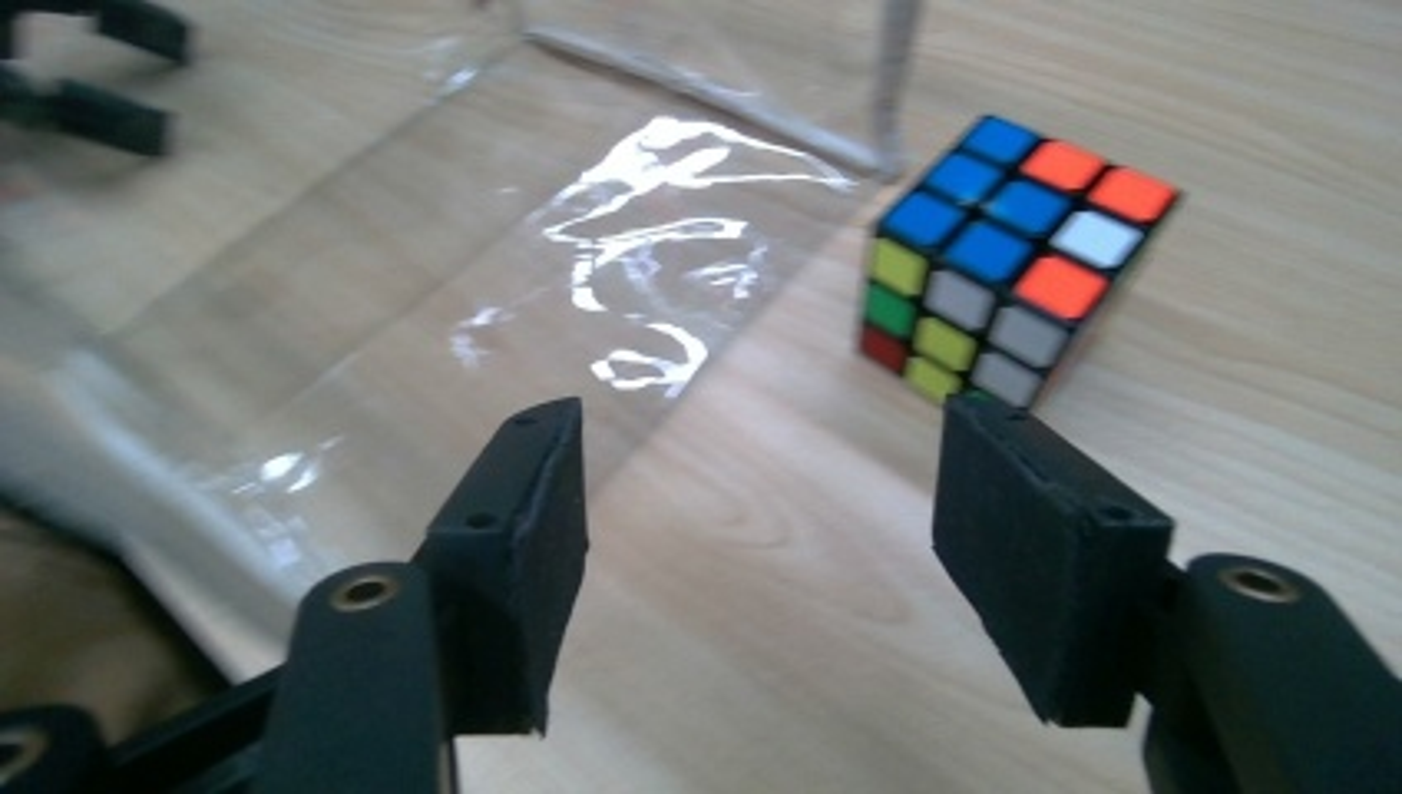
Q1. Estimate how far from the lens the multicoloured puzzle cube is. Use m.
A1. 0.175

Q2. How wide does the multicoloured puzzle cube measure, in m?
A2. 0.055

